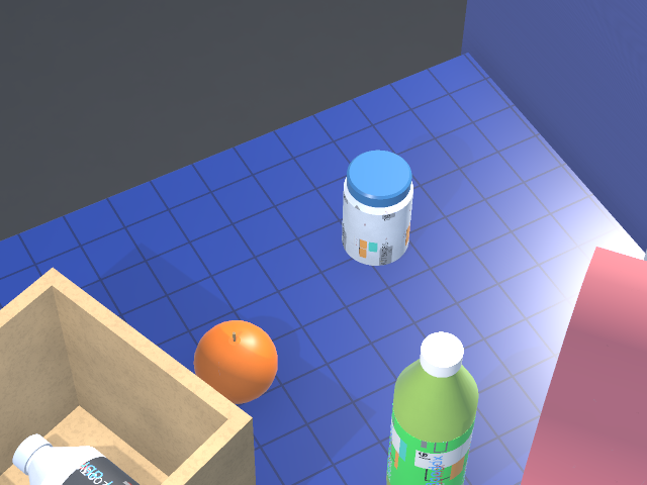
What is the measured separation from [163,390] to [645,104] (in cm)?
47.6

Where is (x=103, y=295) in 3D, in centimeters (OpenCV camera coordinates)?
(-19.3, 4.7, 128.1)

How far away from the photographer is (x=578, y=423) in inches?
14.69

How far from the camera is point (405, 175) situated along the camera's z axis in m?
1.24

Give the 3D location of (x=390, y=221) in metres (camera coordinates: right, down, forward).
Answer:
(0.058, -0.018, 1.251)

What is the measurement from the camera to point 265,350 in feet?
3.88

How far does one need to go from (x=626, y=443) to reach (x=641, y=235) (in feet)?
3.17

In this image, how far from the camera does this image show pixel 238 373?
116.8cm

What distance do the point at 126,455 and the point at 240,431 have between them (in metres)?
0.21

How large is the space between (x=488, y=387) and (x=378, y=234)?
162mm

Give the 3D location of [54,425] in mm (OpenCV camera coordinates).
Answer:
(-220, 150, 1193)

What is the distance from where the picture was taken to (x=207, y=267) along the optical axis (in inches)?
51.24

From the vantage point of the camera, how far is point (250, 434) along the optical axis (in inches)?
40.21

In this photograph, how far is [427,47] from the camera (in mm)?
2788

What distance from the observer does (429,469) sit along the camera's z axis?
1095mm

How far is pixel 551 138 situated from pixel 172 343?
16.44 inches

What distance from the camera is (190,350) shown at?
4.089 ft
